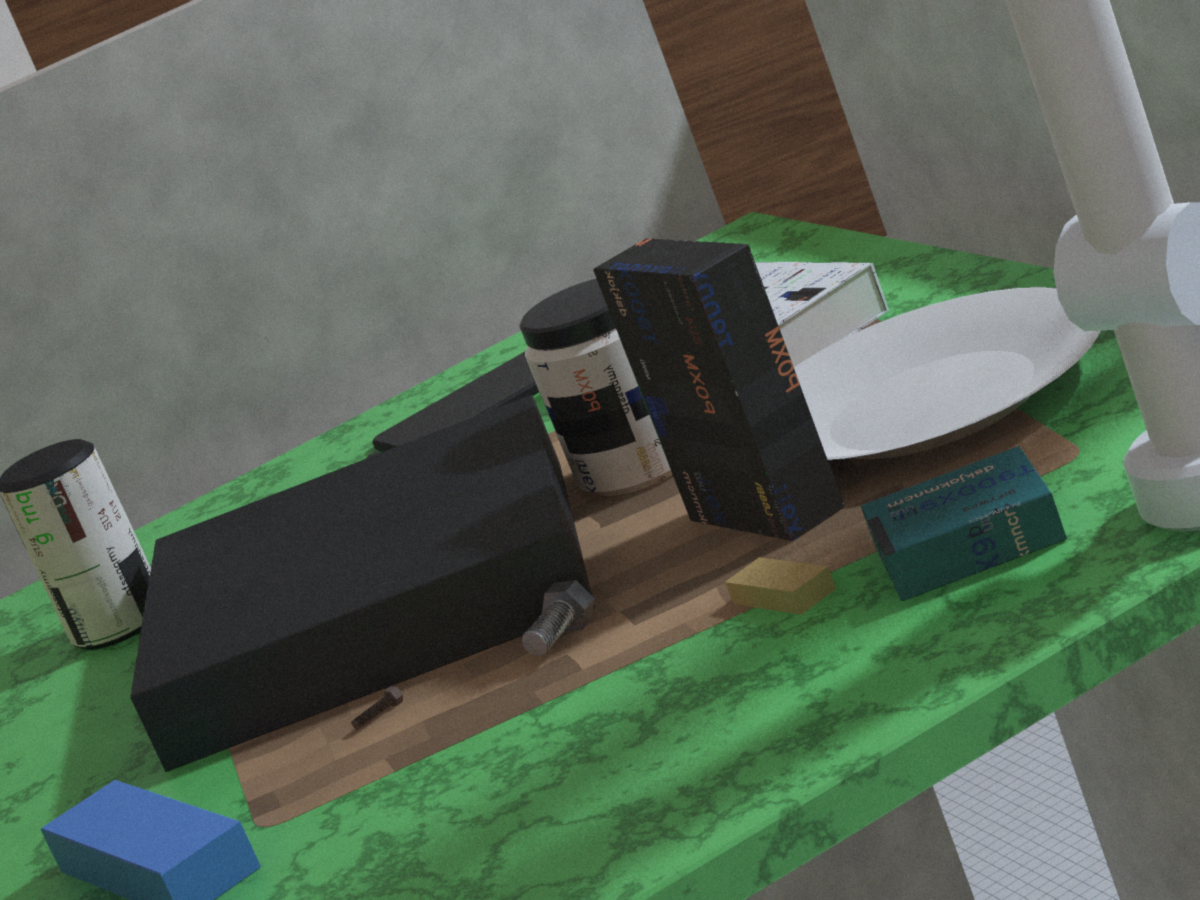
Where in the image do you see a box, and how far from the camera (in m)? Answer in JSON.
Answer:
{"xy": [352, 583], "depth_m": 1.627}

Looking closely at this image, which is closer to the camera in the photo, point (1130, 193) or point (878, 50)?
point (1130, 193)

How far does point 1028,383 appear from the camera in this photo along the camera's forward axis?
1.66 meters

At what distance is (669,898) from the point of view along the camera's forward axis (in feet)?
4.22

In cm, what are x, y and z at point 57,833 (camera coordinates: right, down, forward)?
(-28.5, 20.1, 151.0)

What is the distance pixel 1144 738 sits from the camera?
229.0 centimetres

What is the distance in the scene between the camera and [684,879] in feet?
4.23

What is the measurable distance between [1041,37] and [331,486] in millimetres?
627

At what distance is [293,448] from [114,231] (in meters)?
0.21

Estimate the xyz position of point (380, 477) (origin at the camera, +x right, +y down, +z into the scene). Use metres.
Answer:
(-0.136, 0.017, 1.779)

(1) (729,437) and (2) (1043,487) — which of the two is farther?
(1) (729,437)

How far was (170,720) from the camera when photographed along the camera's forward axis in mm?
1598

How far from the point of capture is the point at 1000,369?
169.8cm

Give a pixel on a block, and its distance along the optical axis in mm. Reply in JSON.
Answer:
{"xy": [150, 846], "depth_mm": 1452}

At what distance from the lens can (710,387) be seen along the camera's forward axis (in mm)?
1574

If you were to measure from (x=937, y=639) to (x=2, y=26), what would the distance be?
2.68 meters

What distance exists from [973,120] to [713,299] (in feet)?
1.92

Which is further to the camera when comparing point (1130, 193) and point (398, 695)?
point (398, 695)

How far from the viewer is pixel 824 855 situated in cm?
242.6
